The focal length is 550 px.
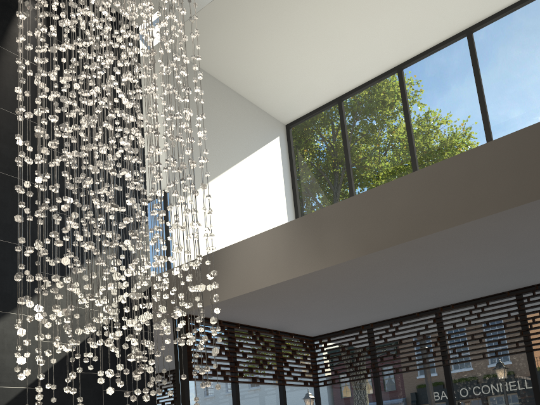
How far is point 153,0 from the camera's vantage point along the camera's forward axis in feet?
20.2

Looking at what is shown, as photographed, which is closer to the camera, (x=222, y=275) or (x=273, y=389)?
(x=222, y=275)

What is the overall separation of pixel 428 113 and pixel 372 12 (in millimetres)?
1279

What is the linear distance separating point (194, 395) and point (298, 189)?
3600 mm

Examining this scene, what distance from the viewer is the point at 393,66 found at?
7.41 metres

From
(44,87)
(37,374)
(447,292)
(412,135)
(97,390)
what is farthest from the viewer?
(412,135)

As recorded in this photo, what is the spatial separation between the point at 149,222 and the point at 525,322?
390 cm

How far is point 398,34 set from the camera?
6910 mm

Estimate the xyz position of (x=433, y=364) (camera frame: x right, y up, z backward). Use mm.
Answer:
(1838, -1779, -5869)

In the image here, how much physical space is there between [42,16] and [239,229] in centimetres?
323

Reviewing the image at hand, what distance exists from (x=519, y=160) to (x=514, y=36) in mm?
3403

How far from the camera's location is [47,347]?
162 inches

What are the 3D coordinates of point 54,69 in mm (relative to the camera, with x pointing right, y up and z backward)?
(-1494, 890, -4133)

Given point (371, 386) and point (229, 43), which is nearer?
point (371, 386)

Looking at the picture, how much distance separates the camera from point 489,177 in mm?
3764

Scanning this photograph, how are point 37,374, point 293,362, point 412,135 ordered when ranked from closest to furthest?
point 37,374, point 293,362, point 412,135

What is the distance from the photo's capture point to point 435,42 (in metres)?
7.08

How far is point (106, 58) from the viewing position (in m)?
3.52

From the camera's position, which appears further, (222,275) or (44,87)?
(222,275)

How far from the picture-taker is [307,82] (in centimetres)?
753

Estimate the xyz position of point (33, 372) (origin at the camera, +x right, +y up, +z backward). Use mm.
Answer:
(-1789, -1260, -3951)

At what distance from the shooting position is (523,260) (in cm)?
467

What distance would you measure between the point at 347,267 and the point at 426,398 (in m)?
2.42
